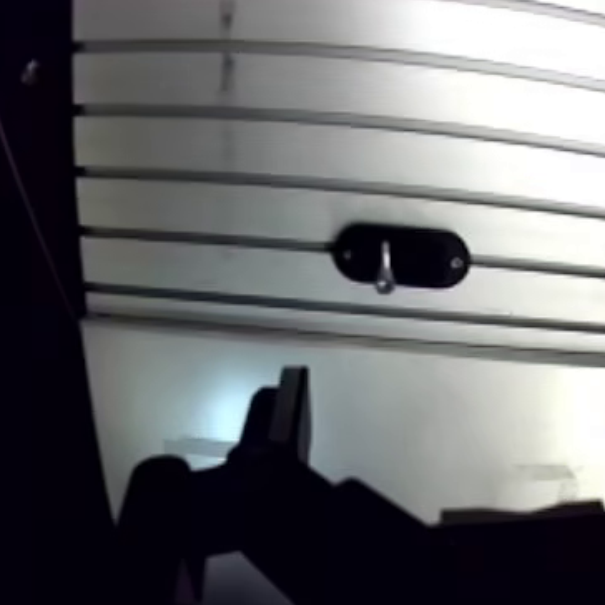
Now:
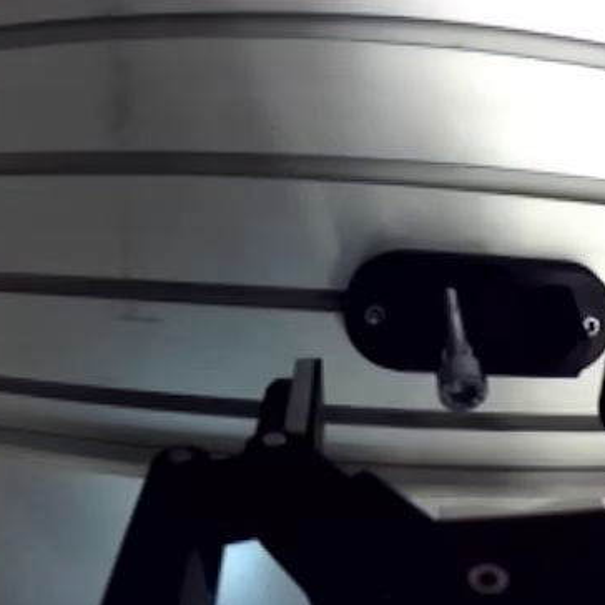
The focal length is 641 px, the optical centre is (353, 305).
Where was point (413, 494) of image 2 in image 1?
[368, 352]
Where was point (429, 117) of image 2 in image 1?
[377, 161]
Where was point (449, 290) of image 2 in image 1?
[384, 241]
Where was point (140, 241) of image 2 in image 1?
[233, 216]
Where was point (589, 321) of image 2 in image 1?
[455, 260]
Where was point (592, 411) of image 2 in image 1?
[466, 312]
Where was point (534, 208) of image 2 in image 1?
[432, 205]
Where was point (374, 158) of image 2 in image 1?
[350, 180]
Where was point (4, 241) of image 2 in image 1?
[156, 213]
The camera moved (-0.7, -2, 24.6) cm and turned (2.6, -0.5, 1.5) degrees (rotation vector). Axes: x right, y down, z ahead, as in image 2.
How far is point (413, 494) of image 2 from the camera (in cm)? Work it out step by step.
Same point in image 1: (368, 352)
Lens distortion: too large to triangulate
Estimated depth: about 25.9 cm
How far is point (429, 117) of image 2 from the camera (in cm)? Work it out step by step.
Same point in image 1: (377, 161)
Lens distortion: too large to triangulate
Estimated depth: about 21.1 cm
